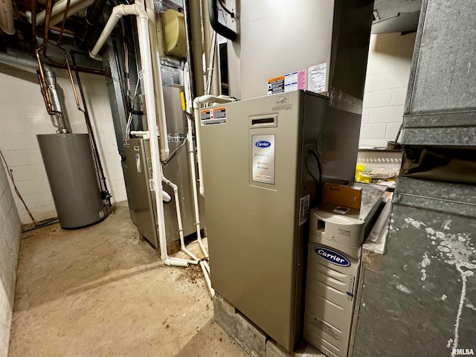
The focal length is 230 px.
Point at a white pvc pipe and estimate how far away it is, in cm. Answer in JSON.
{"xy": [150, 114], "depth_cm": 166.5}
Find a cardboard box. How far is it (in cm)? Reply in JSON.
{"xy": [342, 195], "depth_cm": 99.2}
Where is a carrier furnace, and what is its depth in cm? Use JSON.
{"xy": [268, 198], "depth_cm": 95.9}
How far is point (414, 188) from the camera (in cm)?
74.9
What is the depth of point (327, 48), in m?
0.895
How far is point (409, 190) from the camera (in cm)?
75.5
